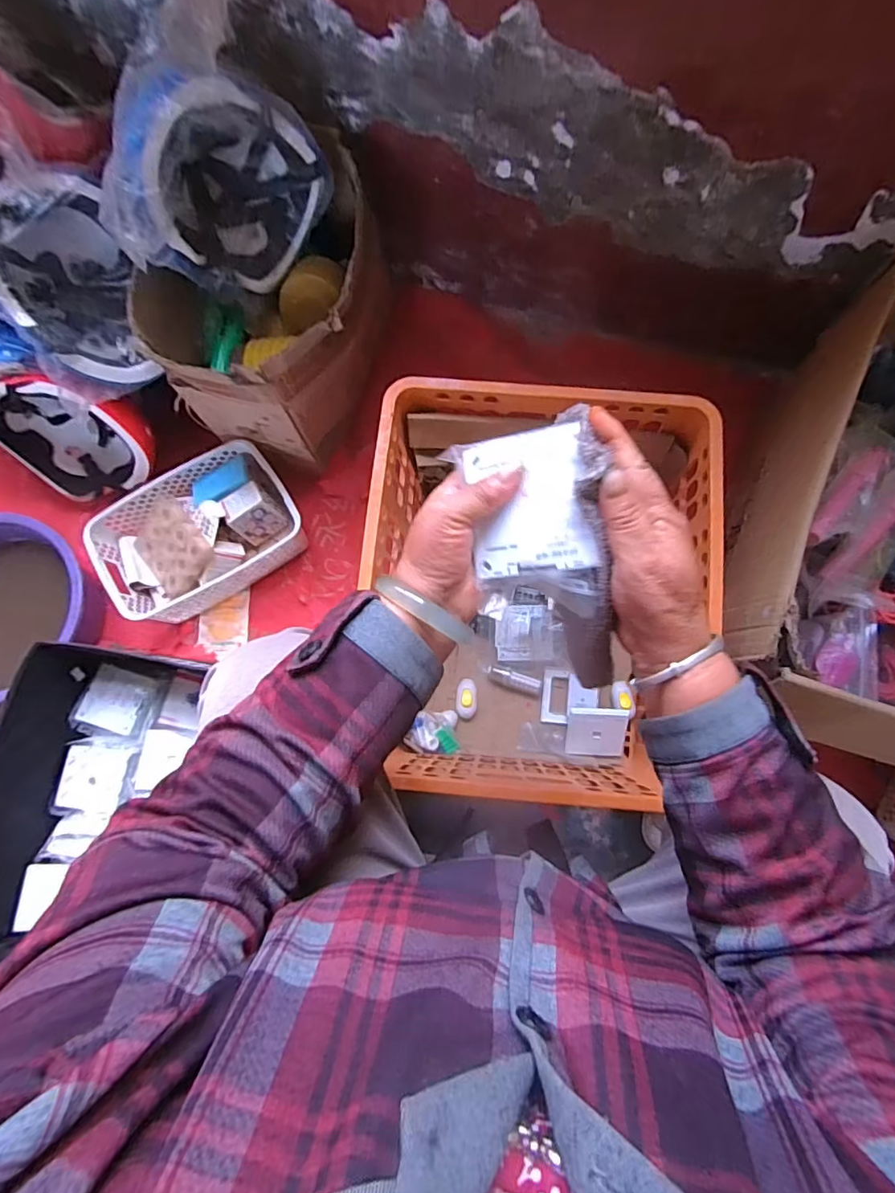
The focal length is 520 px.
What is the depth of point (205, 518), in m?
0.78
